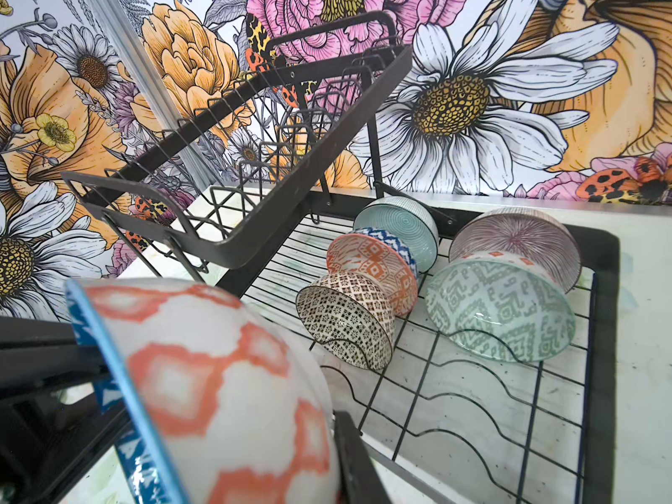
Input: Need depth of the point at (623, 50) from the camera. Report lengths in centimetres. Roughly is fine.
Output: Roughly 35 centimetres.
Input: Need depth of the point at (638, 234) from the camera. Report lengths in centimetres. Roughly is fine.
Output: Roughly 39 centimetres.
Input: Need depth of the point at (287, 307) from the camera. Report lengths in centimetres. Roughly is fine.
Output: Roughly 42 centimetres.
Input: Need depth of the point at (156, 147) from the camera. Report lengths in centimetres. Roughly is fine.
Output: Roughly 28 centimetres.
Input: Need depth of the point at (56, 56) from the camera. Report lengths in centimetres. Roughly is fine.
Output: Roughly 49 centimetres.
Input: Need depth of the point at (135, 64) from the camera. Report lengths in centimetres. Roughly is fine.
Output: Roughly 60 centimetres.
